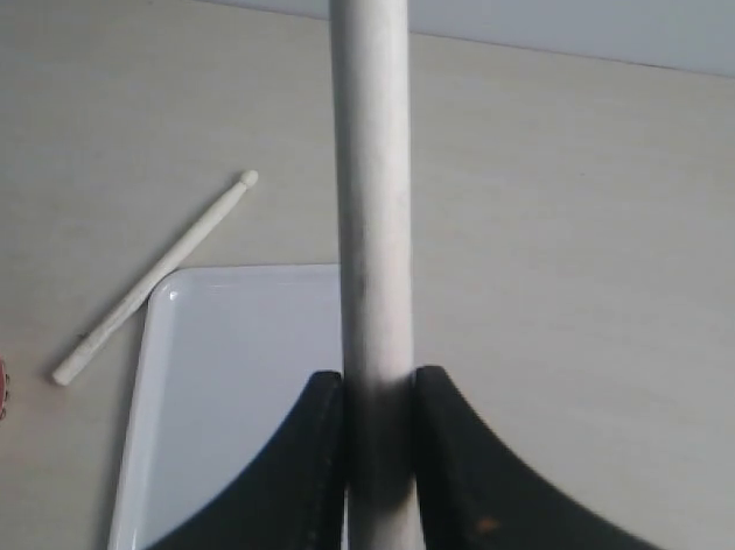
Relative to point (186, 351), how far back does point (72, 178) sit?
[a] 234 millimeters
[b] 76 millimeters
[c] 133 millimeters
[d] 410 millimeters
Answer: b
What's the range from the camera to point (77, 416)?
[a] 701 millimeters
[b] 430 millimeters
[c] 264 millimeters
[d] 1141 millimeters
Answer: b
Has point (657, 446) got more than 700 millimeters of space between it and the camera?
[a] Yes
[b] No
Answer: b
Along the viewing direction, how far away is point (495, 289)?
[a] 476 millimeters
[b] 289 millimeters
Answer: a
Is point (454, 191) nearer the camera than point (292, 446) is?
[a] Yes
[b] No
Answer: b
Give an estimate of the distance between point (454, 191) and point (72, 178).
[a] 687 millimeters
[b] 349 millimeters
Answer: b
